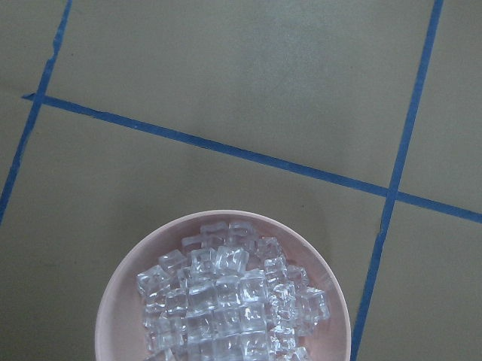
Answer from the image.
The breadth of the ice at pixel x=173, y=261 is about 2.2 centimeters.
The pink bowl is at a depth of 30.1 centimeters.
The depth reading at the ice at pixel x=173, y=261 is 33.2 centimeters.
